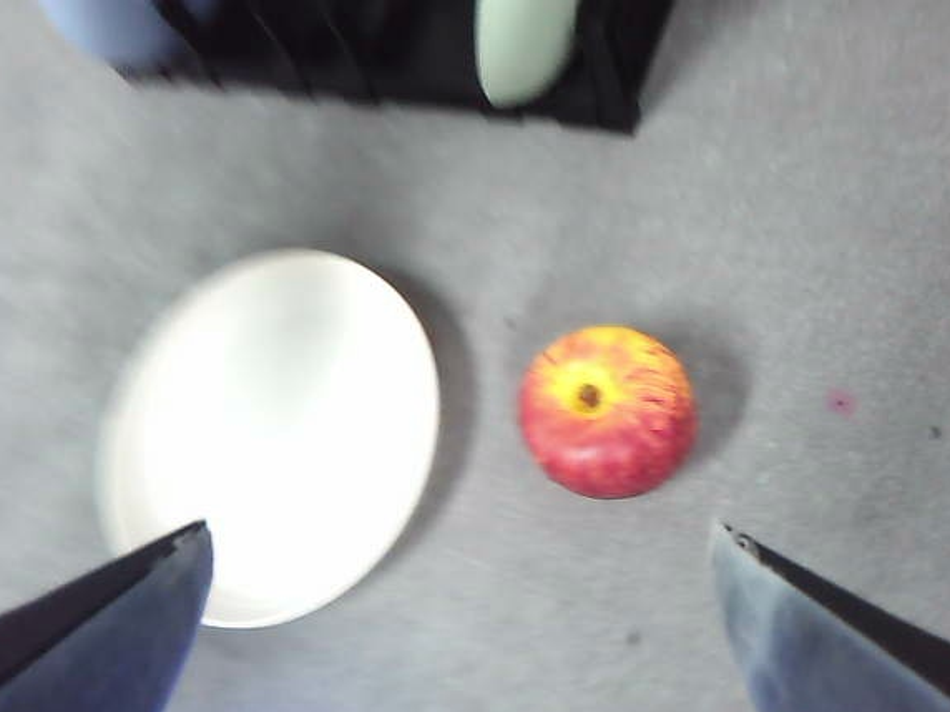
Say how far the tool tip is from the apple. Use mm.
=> 169 mm
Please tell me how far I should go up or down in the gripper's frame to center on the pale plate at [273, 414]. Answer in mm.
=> 91 mm down
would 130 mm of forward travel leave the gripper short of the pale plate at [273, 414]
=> Yes
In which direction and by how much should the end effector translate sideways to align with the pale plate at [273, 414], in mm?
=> 115 mm to the left
